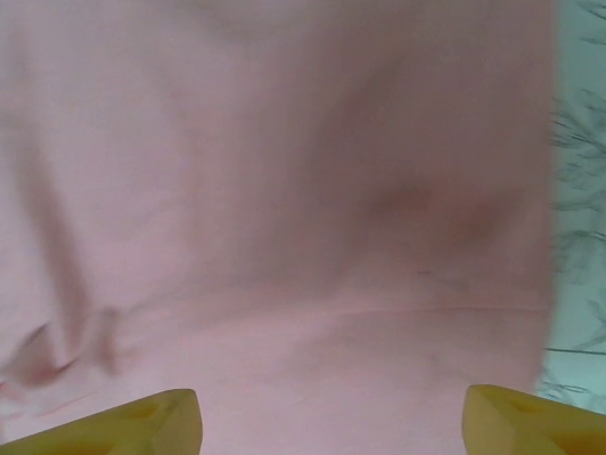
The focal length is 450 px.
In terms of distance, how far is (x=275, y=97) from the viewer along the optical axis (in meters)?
0.15

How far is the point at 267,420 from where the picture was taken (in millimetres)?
161

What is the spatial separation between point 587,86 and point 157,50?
14.2 centimetres

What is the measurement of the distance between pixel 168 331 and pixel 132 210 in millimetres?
48

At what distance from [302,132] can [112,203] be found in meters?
0.08

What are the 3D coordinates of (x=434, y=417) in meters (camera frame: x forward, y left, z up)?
(0.140, -0.043, -0.062)

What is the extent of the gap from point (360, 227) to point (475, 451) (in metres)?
0.07

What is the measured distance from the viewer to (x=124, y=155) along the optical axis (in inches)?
6.85

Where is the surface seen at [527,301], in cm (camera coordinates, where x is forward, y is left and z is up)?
(12.8, -6.7, -2.2)

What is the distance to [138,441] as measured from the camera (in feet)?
0.23

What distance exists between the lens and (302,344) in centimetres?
15.4

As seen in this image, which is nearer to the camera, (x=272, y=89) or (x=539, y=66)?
(x=539, y=66)

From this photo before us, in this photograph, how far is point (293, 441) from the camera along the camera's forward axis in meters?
0.16

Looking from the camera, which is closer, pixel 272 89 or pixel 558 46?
pixel 558 46

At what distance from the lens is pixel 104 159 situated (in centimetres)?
17.7

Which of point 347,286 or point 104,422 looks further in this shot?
point 347,286

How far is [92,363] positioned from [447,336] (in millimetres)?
143

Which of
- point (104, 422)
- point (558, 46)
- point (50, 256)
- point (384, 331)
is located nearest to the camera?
point (104, 422)

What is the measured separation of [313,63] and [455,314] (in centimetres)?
9.2

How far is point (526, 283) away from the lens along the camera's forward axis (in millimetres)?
128

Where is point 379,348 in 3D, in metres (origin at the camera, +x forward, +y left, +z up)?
(0.145, -0.026, -0.040)

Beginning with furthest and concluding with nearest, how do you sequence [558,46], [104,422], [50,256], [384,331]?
1. [50,256]
2. [384,331]
3. [558,46]
4. [104,422]

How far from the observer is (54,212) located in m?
0.19
